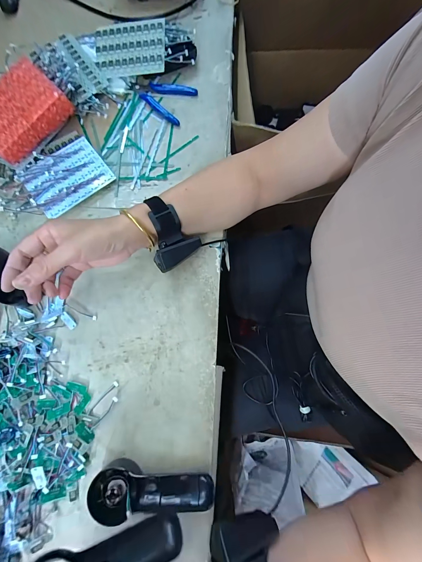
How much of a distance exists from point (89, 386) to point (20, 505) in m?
0.162

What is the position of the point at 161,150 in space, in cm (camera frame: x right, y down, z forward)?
(-8.8, -23.2, 43.7)

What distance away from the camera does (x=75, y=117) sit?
0.441m

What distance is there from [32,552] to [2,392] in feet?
0.655

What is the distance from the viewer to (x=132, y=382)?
357mm

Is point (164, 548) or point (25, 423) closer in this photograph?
point (164, 548)

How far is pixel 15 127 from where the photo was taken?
38.8cm

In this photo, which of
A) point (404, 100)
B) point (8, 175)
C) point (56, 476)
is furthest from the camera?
point (8, 175)

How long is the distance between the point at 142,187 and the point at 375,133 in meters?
0.330

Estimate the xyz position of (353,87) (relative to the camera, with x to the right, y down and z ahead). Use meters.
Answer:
(0.147, -0.199, 0.253)

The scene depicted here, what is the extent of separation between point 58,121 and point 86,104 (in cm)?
6.1

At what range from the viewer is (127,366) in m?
0.362

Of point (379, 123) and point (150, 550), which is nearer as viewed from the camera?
point (379, 123)

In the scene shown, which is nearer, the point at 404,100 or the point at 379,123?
the point at 404,100

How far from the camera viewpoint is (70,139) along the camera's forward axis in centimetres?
43.9

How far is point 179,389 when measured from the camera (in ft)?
1.158

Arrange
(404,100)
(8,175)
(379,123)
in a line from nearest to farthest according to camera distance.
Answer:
(404,100)
(379,123)
(8,175)

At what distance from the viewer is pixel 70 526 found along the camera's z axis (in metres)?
0.321

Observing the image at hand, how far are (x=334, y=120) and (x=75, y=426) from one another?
1.642ft

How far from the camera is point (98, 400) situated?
0.351m

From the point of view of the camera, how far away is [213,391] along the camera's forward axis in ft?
1.156

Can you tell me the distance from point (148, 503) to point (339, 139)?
1.589 feet

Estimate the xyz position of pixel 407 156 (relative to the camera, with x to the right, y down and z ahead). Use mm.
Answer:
(164, -104, 206)
